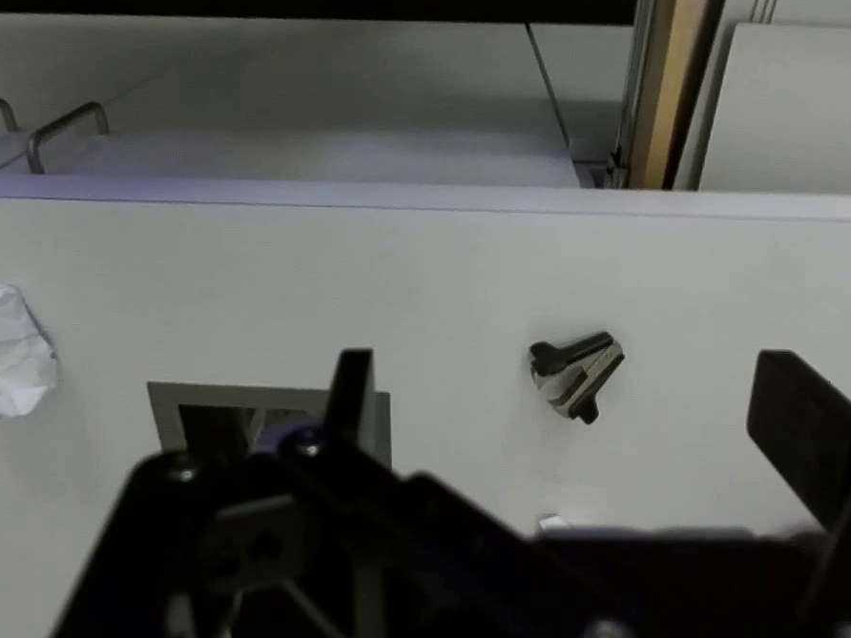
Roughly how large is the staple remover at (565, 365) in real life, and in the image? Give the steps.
Physical size: about 4.9 cm
Edges: (529, 348), (604, 383)
Apparent size = sqrt((604 - 529)^2 + (383 - 348)^2) = 83 px
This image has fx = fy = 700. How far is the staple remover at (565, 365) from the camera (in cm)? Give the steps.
Depth = focal length * physical size / apparent size = 700 * 4.9 / 83 = 41.3 cm
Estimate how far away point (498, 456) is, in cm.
48.4
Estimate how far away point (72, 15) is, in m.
1.065
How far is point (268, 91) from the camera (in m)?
0.666
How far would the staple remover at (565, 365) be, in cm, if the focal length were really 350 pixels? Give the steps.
Depth = focal length * physical size / apparent size = 350 * 4.9 / 83 = 20.7 cm
